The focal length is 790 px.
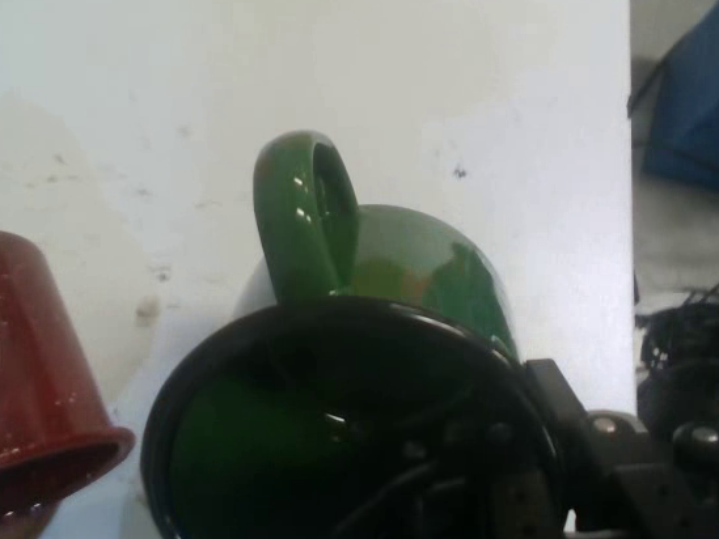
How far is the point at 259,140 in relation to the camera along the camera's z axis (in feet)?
1.316

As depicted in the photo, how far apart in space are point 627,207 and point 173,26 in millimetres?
248

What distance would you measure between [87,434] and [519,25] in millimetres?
291

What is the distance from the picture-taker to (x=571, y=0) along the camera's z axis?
417mm

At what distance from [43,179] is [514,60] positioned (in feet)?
0.799

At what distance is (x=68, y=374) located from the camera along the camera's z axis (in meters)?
0.285

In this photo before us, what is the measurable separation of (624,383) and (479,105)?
156 mm

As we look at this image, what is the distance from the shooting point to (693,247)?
94.8 centimetres

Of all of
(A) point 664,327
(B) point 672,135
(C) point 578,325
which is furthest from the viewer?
(B) point 672,135

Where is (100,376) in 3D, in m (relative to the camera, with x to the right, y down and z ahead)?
(-0.122, 0.050, 0.379)

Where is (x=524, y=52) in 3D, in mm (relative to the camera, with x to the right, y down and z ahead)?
(86, -113, 411)

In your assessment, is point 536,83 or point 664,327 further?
point 664,327

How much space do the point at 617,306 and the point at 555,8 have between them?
0.525 ft

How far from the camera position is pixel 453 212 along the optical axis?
0.394m

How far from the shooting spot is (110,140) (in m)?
0.401

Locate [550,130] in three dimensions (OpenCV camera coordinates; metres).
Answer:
(0.097, -0.071, 0.403)

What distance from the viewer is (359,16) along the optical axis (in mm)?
414

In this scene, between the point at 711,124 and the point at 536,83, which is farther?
the point at 711,124

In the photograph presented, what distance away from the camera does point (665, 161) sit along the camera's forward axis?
3.048 ft

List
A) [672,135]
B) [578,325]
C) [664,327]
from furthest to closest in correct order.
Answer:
[672,135], [664,327], [578,325]

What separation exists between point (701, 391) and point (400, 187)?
18.13 inches

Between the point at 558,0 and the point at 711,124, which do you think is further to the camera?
the point at 711,124

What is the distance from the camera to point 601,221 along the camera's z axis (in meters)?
0.394
